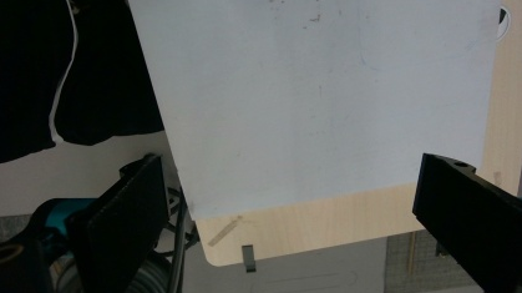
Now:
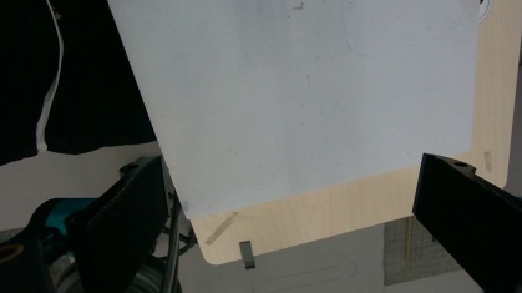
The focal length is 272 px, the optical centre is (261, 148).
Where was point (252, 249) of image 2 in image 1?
[254, 254]
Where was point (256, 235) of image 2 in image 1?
[258, 239]
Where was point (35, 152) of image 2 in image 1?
[53, 144]
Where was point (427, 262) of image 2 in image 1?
[429, 276]
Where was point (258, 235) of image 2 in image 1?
[261, 239]
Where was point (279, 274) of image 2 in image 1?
[278, 278]
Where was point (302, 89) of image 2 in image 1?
[313, 99]
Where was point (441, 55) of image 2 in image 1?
[456, 73]
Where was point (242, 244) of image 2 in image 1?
[244, 248]
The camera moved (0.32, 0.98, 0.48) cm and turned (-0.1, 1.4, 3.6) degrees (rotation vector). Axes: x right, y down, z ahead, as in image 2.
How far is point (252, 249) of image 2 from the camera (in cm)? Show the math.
Match in image 1: (254, 254)
Lens distortion: small
Without the rotation = (254, 254) rotated by (0.1, -1.4, -3.6) degrees = (254, 254)
Disparity in y = 254 − 249 = 5 px, too small to triangulate
Estimated depth ≈ 51.0 cm
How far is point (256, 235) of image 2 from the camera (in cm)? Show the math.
Match in image 1: (258, 239)
Lens distortion: small
Without the rotation = (258, 239) rotated by (0.1, -1.4, -3.6) degrees = (257, 239)
Disparity in y = 239 − 235 = 4 px, too small to triangulate
Estimated depth ≈ 50.0 cm
